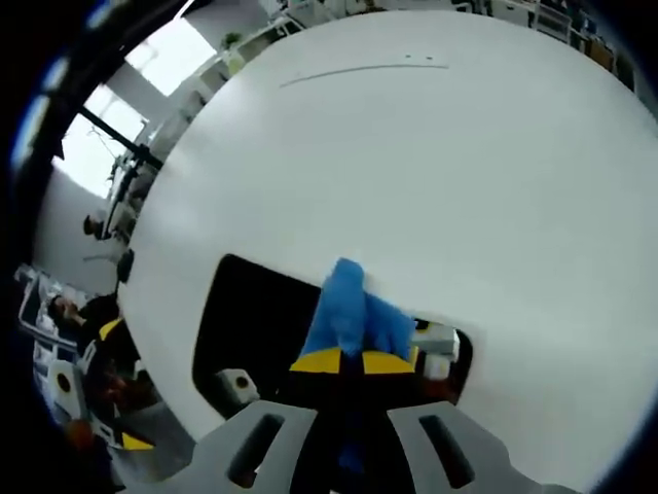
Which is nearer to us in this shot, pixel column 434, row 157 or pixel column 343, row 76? pixel column 434, row 157
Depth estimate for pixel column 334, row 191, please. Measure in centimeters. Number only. 18.1
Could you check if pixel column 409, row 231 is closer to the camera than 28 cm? Yes.
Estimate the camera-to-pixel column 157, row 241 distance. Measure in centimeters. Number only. 30.3
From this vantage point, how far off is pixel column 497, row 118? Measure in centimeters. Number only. 14.6
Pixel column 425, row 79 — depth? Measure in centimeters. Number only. 19.4
